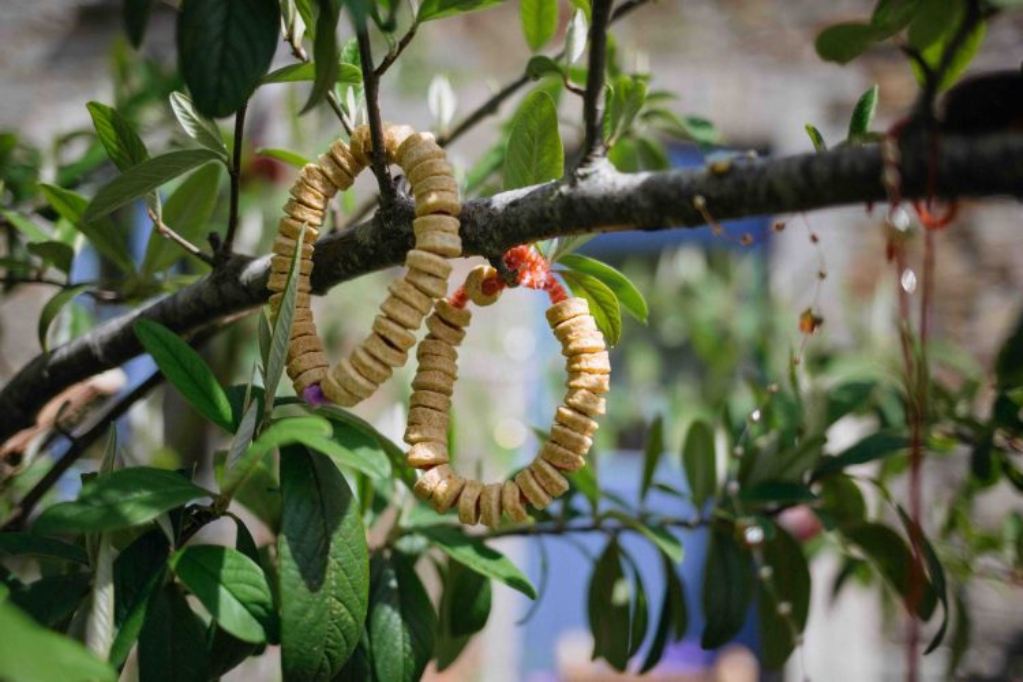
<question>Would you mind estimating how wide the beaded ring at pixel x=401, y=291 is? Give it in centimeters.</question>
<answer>4.8 centimeters</answer>
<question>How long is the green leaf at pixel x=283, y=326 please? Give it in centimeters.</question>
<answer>5.2 centimeters</answer>
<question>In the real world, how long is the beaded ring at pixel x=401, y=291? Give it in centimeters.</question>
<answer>7.8 centimeters</answer>
